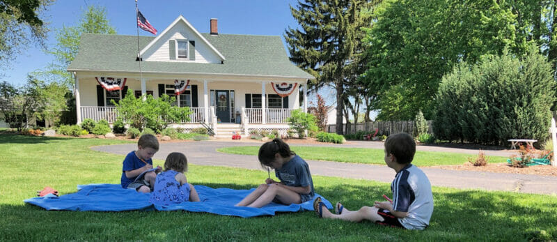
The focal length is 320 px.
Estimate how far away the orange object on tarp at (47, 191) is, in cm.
446.1
